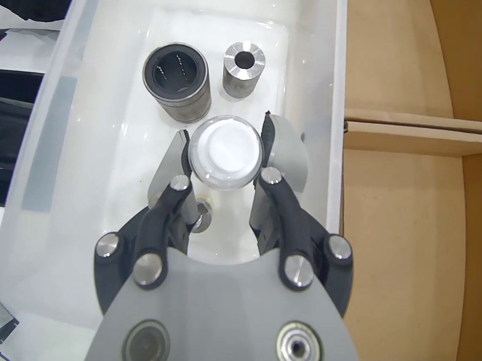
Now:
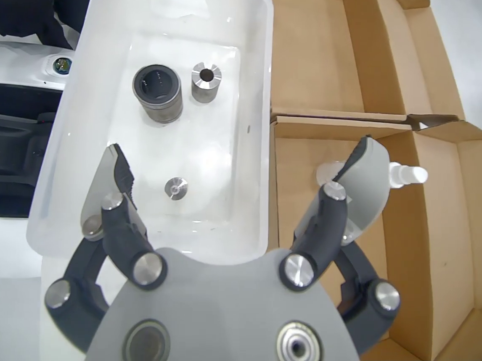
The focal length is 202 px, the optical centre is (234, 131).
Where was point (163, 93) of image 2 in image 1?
[185, 84]
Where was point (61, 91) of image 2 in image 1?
hidden
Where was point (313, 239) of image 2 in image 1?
on the gripper
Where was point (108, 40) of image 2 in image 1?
[120, 15]
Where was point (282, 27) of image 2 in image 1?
hidden
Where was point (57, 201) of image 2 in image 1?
[38, 232]
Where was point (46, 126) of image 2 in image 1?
hidden
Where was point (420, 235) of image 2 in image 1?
out of view
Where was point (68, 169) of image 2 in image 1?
[56, 186]
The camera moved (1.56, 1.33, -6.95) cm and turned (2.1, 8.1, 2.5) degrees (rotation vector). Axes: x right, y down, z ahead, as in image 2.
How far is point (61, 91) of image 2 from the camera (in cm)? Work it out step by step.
Match in image 1: hidden, so can't triangulate
Estimated depth ≈ 47.8 cm
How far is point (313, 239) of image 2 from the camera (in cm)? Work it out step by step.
Match in image 1: it moves with the camera, so can't triangulate
Estimated depth ≈ 7.0 cm
